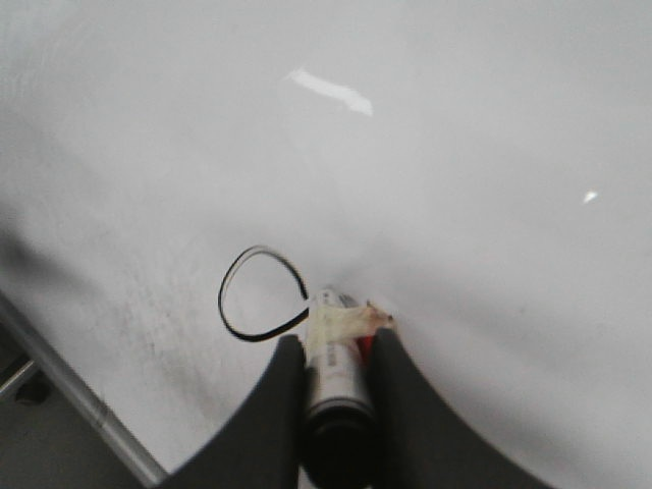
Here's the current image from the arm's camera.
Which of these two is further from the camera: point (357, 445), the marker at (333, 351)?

The marker at (333, 351).

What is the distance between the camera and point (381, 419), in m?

0.08 m.

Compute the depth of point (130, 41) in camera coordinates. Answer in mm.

258 mm.

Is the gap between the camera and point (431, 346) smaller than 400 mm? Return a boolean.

True

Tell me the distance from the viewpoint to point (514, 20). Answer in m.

0.16 m.

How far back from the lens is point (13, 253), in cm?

36 cm.

